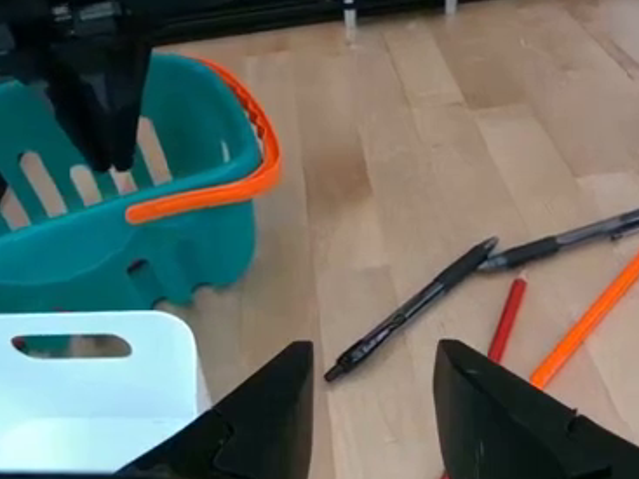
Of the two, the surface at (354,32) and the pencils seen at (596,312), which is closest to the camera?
The pencils seen at (596,312)

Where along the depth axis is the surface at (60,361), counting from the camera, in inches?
10.3 inches

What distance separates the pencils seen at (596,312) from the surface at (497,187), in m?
0.121 metres

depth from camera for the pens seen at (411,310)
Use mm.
321 millimetres

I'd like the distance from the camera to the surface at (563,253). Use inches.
13.6 inches

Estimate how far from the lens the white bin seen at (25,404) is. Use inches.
11.1 inches

